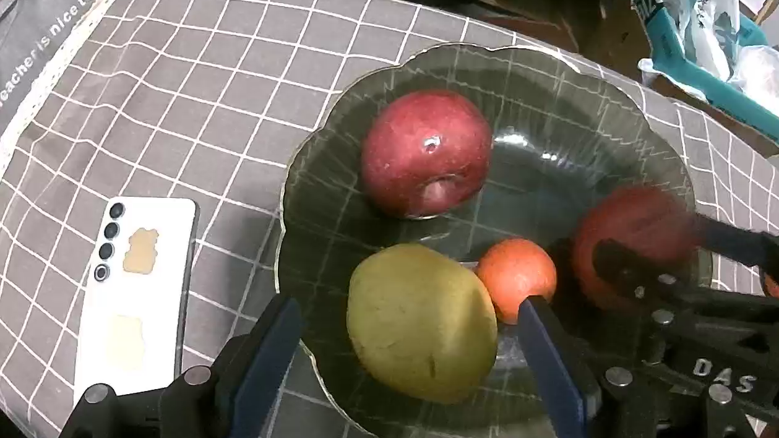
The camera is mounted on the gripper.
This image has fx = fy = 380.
Hey, how would you shift the orange at pixel 513,269 so it ends up where the yellow pear at pixel 421,317 is? Use the camera's left/right, up/down and forward/back.
Answer:
47mm to the left, 13mm down, 31mm back
Would a 200mm gap between the fingers be too small for the red apple at pixel 427,146? True or false?
Answer:
false
Assuming the yellow pear at pixel 421,317 stays put, should the red apple at pixel 427,146 be carried down or up in the picture to reach it?
Answer:
down
